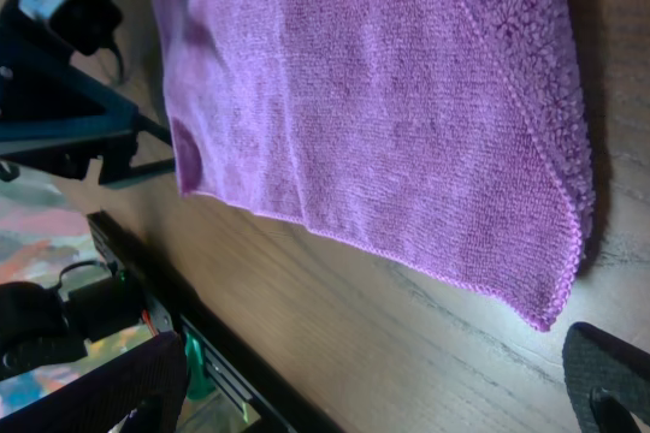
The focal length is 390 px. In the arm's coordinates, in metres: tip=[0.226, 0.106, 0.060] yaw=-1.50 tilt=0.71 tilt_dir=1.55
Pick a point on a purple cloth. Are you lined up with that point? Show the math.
Purple cloth: pixel (376, 116)
Spot straight below the gripper: (488, 259)
Error right in the picture ~ -0.057 m
Error up in the picture ~ 0.046 m
Picture right, in the arm's axes = (cos(yaw), sin(yaw)) = (cos(-1.50), sin(-1.50)) = (0.071, -0.997)
Picture up, in the arm's axes = (-sin(yaw), cos(yaw)) = (0.997, 0.071)
Move = error right * picture right + error up * picture up = -0.057 * (0.071, -0.997) + 0.046 * (0.997, 0.071) = (0.042, 0.060) m
New position = tip + move = (0.226, 0.106) + (0.042, 0.060) = (0.268, 0.166) m
Length of the move = sqrt(0.042**2 + 0.060**2) = 0.073 m
Lined up (within 0.02 m)? 0.073 >= 0.02, so no
